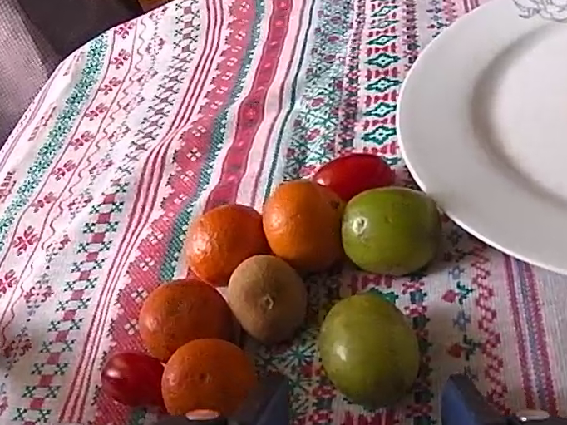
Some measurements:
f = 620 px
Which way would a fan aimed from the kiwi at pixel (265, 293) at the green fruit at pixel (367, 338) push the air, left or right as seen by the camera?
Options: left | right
right
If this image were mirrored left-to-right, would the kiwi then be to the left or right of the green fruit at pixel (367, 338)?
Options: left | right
right
